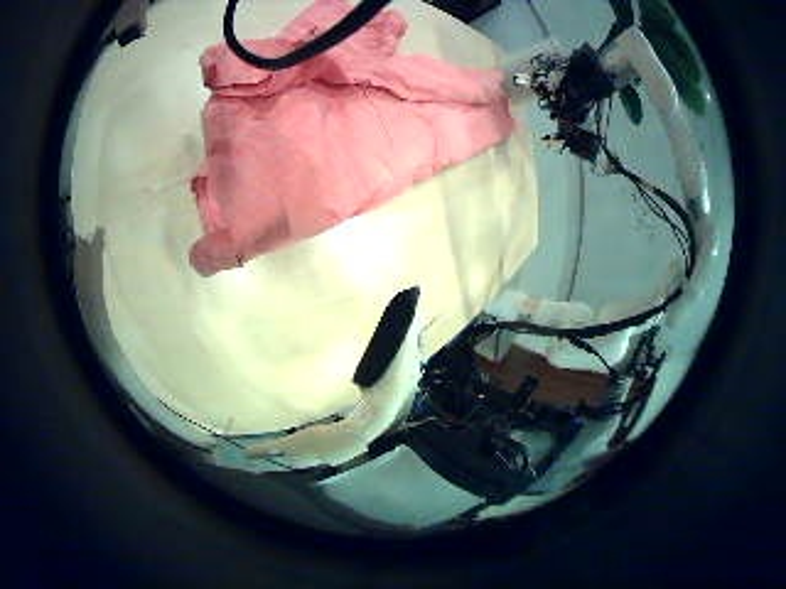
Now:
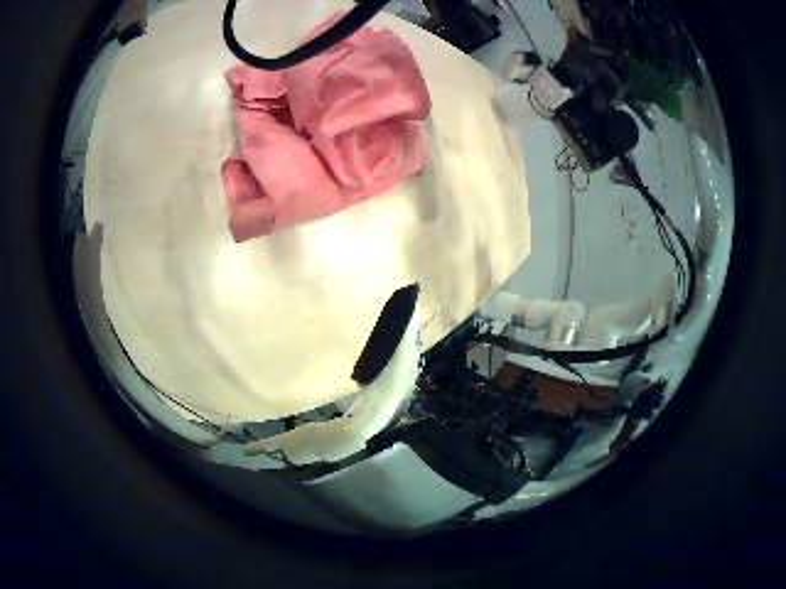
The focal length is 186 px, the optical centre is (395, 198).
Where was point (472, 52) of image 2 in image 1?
[474, 21]
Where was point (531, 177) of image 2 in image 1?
[540, 157]
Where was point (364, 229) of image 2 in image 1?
[341, 253]
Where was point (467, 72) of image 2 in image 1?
[467, 42]
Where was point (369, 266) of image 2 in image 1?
[352, 292]
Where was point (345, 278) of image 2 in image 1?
[324, 308]
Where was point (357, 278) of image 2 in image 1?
[338, 306]
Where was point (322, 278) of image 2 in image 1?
[299, 311]
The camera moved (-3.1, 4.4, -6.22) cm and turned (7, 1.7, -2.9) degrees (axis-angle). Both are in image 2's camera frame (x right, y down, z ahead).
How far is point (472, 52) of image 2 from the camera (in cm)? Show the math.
Same point in image 1: (474, 21)
Lens distortion: too large to triangulate
Estimated depth ~ 118.0 cm
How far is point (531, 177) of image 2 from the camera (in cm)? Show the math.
Same point in image 1: (540, 157)
Lens distortion: too large to triangulate
Estimated depth ~ 100.0 cm
